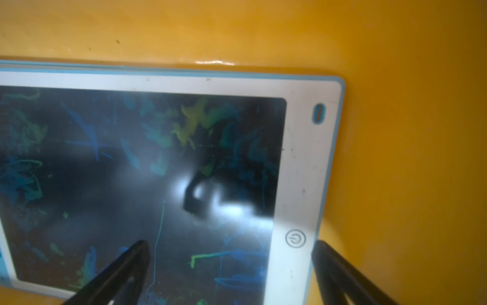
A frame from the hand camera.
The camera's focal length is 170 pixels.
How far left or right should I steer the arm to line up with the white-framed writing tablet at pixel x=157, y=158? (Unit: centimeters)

Left 5.1 centimeters.

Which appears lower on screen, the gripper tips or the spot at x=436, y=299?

The spot at x=436, y=299.

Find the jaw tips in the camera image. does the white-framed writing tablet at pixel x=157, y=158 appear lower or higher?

Higher.

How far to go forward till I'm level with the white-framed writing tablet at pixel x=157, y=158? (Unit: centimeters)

3.6 centimeters.

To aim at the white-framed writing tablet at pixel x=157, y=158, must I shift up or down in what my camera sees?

Up.

